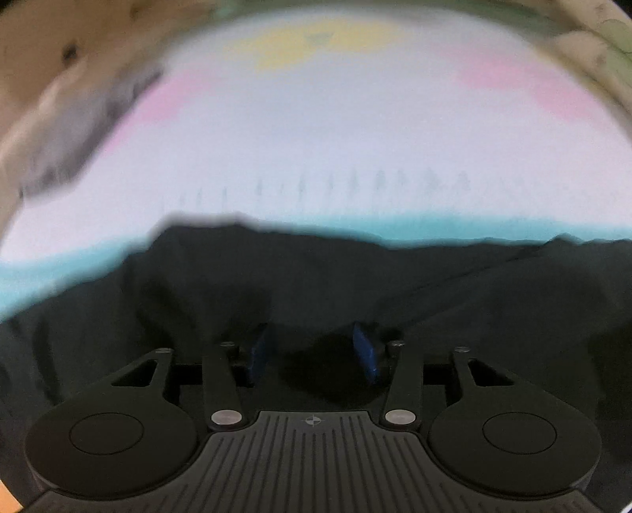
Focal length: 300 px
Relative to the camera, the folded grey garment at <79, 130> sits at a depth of 327 mm.
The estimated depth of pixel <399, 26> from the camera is 445 mm.
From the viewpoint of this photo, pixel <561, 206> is 189 mm away.
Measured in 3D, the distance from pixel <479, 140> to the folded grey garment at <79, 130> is 565 mm.
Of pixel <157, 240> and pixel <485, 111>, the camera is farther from pixel <485, 111>.
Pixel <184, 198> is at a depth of 243 mm.
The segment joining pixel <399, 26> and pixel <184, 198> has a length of 562 mm.
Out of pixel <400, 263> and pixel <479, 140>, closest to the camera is pixel <400, 263>.
